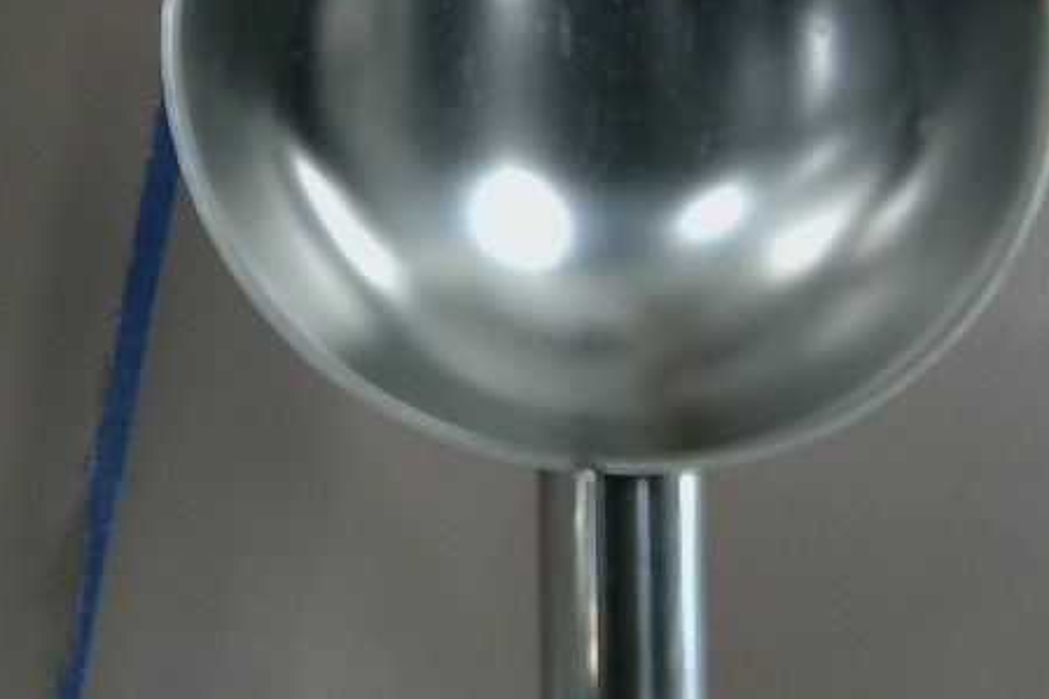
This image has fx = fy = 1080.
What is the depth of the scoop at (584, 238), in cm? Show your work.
Physical span ~ 10.8 cm
Edges: (216, 238), (1019, 238)
Apparent span = 1019 - 216 = 803 px
Depth = focal length * physical span / apparent span = 1080 * 10.8 / 803 = 14.5 cm
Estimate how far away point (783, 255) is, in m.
0.154
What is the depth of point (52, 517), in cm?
34.1
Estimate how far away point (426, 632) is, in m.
0.379
